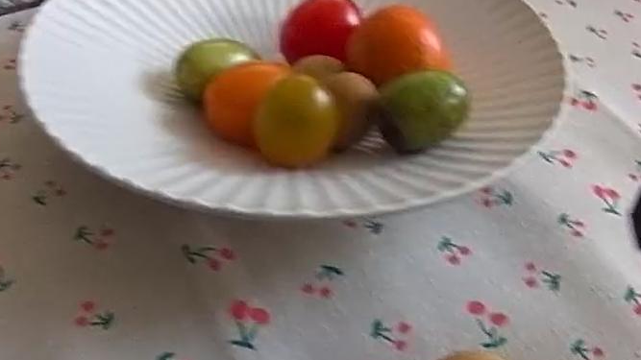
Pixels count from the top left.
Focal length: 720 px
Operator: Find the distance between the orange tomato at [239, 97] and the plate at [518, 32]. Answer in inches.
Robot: 5.0
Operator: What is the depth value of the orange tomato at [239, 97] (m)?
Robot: 0.250
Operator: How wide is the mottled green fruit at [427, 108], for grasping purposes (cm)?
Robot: 3.4
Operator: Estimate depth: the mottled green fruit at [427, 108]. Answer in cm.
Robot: 23.4
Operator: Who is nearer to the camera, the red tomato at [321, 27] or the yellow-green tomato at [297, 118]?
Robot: yellow-green tomato
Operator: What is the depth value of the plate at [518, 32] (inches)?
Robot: 11.1
